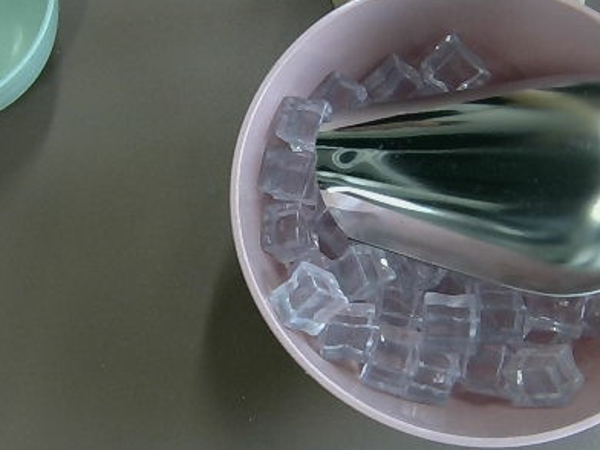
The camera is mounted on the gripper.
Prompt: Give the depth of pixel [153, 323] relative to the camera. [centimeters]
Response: 36.7 cm

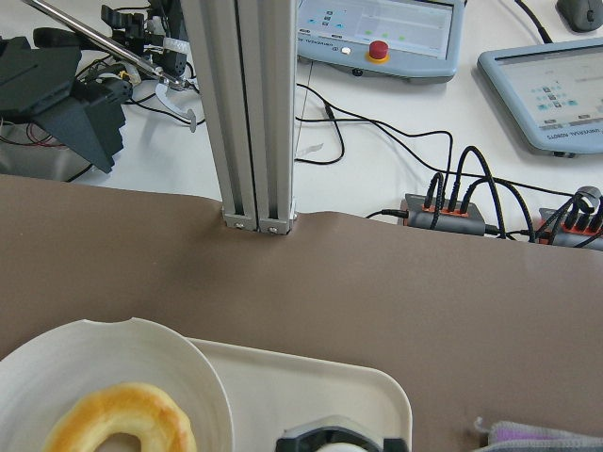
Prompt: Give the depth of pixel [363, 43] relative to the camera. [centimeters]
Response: 70.7 cm

